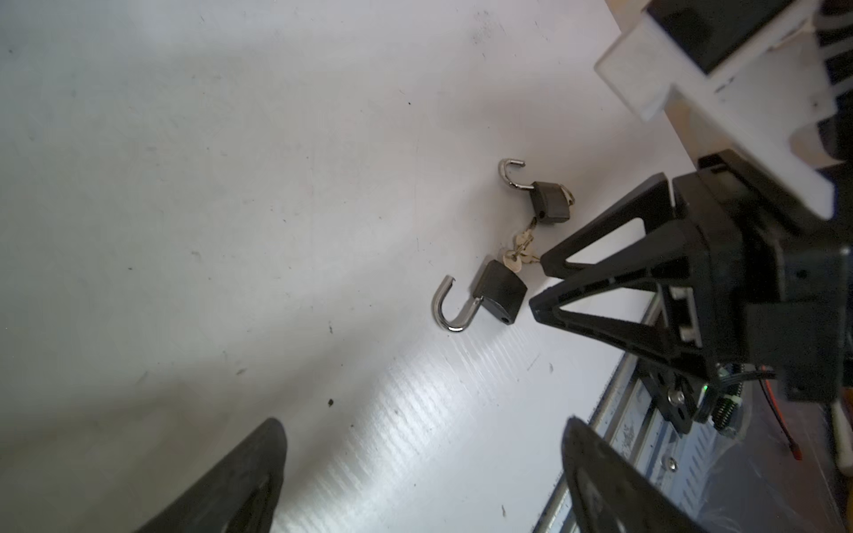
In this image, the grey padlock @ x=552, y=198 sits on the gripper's right.
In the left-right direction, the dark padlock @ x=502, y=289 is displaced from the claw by 0.05 m right.
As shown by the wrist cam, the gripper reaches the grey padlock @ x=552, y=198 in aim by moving up.
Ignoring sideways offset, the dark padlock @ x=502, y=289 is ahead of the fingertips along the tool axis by 0.11 m.
